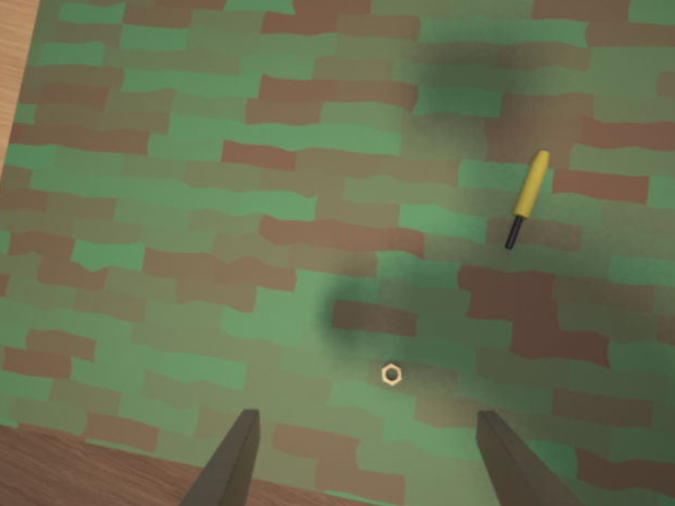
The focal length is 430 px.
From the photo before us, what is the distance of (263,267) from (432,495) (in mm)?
150

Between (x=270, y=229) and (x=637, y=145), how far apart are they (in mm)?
203

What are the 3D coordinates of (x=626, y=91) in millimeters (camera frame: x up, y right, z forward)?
(87, 155, 227)

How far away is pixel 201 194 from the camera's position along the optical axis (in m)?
0.256

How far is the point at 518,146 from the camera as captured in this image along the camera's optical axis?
0.760 ft

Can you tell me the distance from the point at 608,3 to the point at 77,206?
1.092 feet

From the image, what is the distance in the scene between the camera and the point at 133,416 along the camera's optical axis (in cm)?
24.7

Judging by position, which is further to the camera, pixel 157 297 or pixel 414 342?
pixel 157 297

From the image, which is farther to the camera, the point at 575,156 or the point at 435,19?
the point at 435,19

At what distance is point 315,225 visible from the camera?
0.800 feet

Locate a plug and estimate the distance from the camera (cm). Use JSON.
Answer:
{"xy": [528, 195], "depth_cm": 22.0}

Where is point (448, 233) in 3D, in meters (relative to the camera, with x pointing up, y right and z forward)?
(0.011, 0.061, 0.232)

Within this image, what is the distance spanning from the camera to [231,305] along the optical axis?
9.67 inches

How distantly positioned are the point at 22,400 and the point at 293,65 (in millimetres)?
260

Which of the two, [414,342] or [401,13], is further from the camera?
[401,13]

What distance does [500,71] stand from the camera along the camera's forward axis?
238 millimetres

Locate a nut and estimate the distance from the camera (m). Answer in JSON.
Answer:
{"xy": [391, 380], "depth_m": 0.224}

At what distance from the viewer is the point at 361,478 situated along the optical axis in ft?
0.737

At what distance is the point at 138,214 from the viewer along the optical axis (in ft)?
0.856
